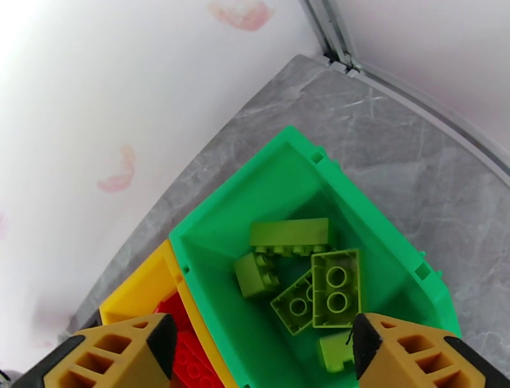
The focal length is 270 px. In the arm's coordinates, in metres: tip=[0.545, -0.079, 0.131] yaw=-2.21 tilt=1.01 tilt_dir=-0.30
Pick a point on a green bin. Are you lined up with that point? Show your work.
Green bin: pixel (275, 171)
Where the gripper would land if lowered vertically: (327, 320)
Error right in the picture ≈ -0.021 m
Error up in the picture ≈ 0.100 m
Picture right, in the arm's axes = (cos(yaw), sin(yaw)) = (cos(-2.21), sin(-2.21)) = (-0.597, -0.803)
Picture up, in the arm's axes = (-sin(yaw), cos(yaw)) = (0.803, -0.597)
Move = error right * picture right + error up * picture up = -0.021 * (-0.597, -0.803) + 0.100 * (0.803, -0.597) = (0.093, -0.043) m
Target = tip + move = (0.545, -0.079) + (0.093, -0.043) = (0.638, -0.122) m
Distance to move = sqrt(0.093^2 + (-0.043)^2) = 0.102 m
Lined up (within 0.02 m)? 0.102 >= 0.02, so no
